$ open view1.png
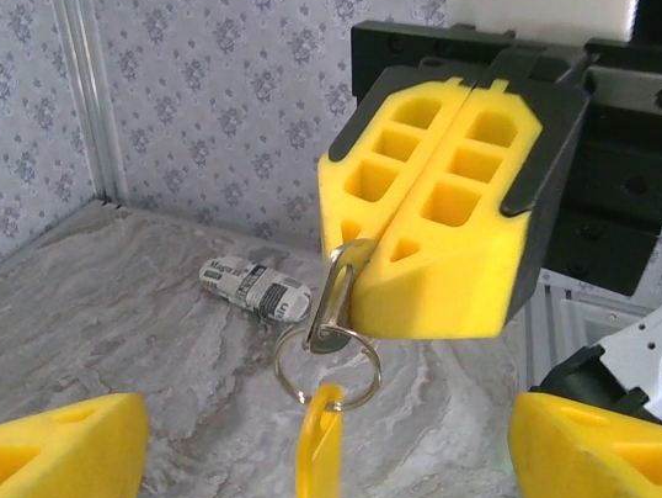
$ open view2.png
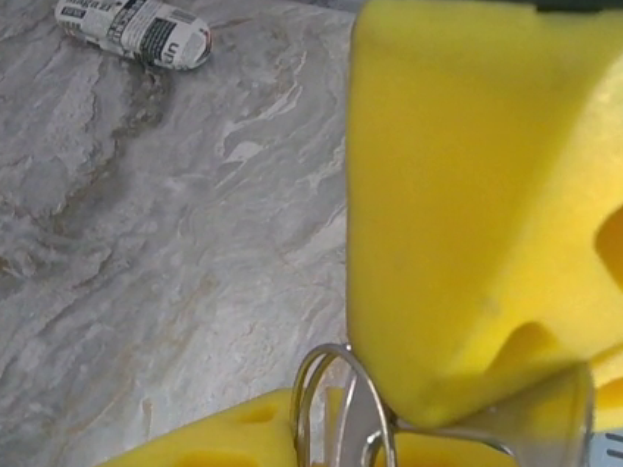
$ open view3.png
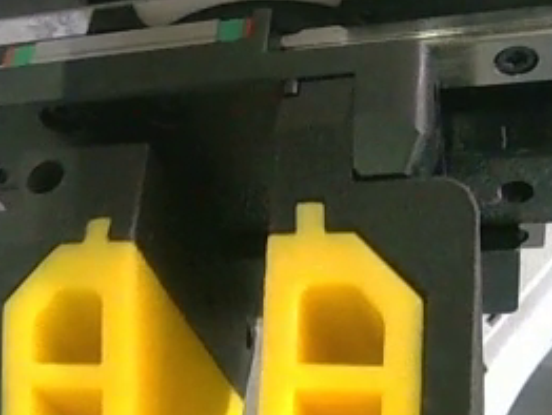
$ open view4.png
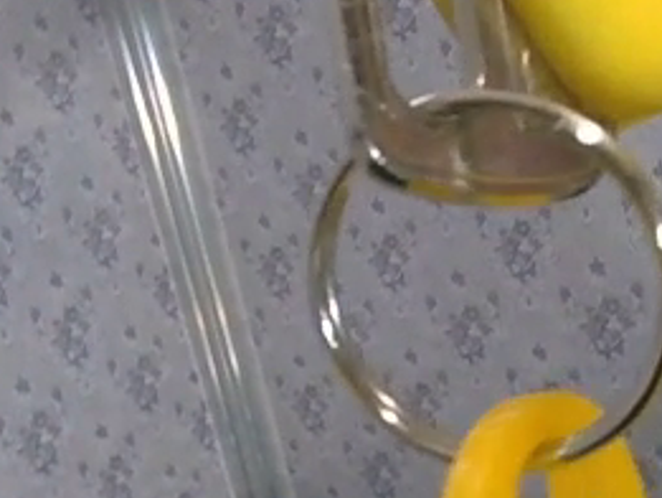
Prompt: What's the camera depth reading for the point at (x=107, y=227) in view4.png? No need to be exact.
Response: about 844 mm

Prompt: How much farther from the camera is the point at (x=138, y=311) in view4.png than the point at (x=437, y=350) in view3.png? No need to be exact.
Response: 764 mm

